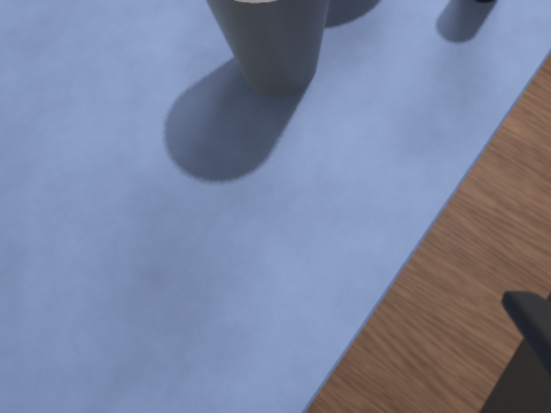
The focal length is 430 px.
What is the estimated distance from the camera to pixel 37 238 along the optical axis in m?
0.314

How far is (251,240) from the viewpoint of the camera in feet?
0.977

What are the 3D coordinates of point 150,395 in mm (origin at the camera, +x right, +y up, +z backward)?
(-79, -121, -275)

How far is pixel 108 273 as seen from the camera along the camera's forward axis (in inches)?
11.85

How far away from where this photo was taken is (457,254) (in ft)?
3.039

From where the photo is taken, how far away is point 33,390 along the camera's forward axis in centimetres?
28.3

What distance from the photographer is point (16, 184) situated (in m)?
0.328

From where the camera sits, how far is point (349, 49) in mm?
334

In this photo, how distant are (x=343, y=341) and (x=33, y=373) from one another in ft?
0.673

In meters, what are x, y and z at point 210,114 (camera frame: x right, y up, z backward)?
(-0.050, 0.071, -0.330)

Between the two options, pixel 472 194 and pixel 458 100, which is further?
pixel 472 194

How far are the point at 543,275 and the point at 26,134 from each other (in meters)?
0.966

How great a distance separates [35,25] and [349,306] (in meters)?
0.348

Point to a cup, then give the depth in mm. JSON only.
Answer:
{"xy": [273, 40], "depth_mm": 252}

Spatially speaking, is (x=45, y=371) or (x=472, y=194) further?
(x=472, y=194)

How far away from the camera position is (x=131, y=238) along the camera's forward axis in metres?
0.307
